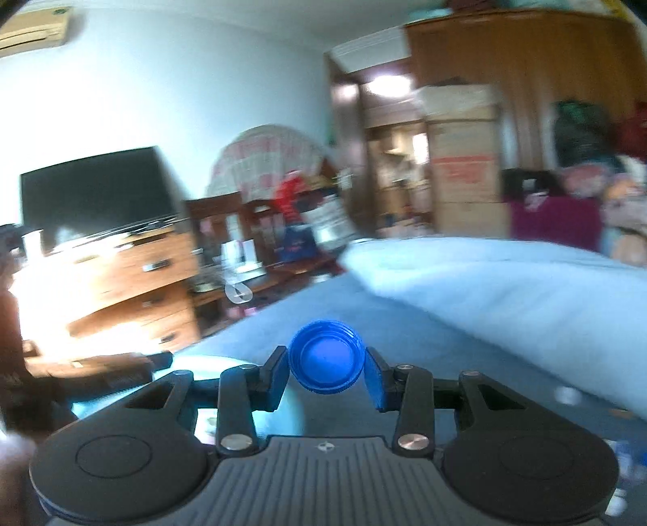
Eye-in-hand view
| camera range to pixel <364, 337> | 781 mm |
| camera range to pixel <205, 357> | 498 mm |
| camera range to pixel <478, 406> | 65 mm |
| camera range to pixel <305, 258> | 2116 mm |
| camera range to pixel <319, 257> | 2130 mm |
